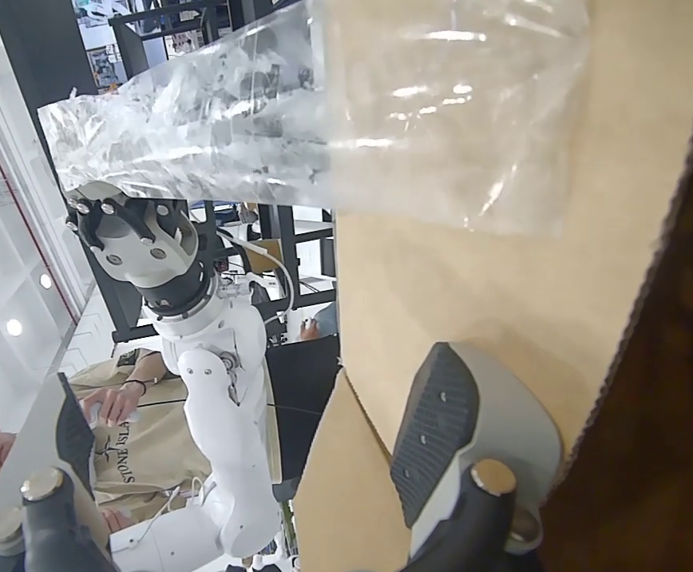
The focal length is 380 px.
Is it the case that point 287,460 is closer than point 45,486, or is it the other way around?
point 45,486

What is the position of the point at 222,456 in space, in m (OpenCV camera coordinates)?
(-0.136, 0.192, 0.397)

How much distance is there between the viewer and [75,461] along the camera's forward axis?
0.074m

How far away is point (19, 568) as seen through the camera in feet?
0.181

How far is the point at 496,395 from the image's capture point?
3.46 inches

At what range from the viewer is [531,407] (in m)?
0.086

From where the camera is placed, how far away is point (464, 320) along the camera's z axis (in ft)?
0.343

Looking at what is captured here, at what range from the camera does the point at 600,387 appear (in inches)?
2.94

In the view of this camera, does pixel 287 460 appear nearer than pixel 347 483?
No

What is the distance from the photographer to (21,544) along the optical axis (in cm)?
5.7

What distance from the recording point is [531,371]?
87 millimetres

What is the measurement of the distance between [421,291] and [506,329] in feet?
0.107

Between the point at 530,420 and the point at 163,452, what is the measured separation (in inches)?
34.58

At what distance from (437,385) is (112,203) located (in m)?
0.233

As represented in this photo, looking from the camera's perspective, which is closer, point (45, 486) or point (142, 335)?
point (45, 486)

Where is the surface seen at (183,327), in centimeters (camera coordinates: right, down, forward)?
(-14.7, 4.0, 32.9)

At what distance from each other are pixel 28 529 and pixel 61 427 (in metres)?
0.028
